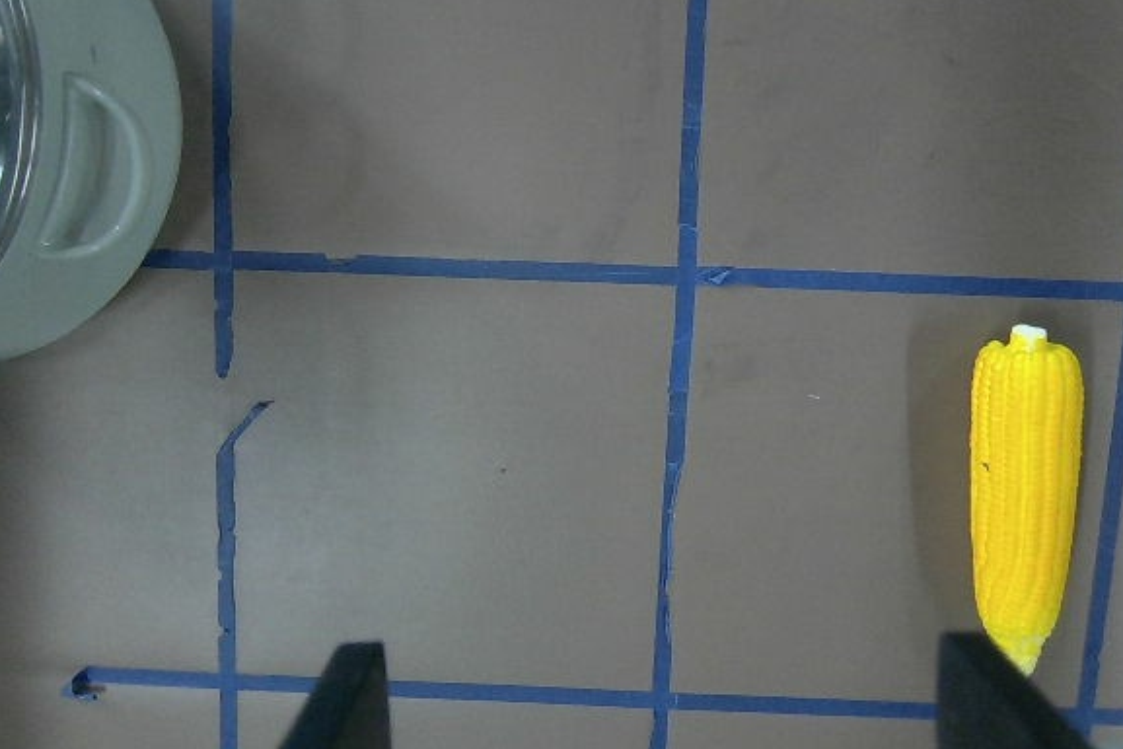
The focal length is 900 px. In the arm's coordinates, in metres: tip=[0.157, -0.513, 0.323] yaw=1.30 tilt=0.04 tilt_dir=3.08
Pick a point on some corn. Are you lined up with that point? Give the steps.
Corn: pixel (1028, 380)
Where the gripper would land: (623, 402)
Error right in the picture ≈ 0.194 m
Error up in the picture ≈ 0.013 m
Picture right, in the arm's axes = (cos(yaw), sin(yaw)) = (cos(1.30), sin(1.30)) = (0.267, 0.964)
Picture up, in the arm's axes = (-sin(yaw), cos(yaw)) = (-0.964, 0.267)
Move = error right × picture right + error up × picture up = 0.194 × (0.267, 0.964) + 0.013 × (-0.964, 0.267) = (0.039, 0.190) m
Target = tip + move = (0.157, -0.513) + (0.039, 0.190) = (0.196, -0.323) m
Distance to move = √(0.039² + 0.190²) = 0.194 m
Lined up (within 0.02 m)? 0.194 ≥ 0.02, so no
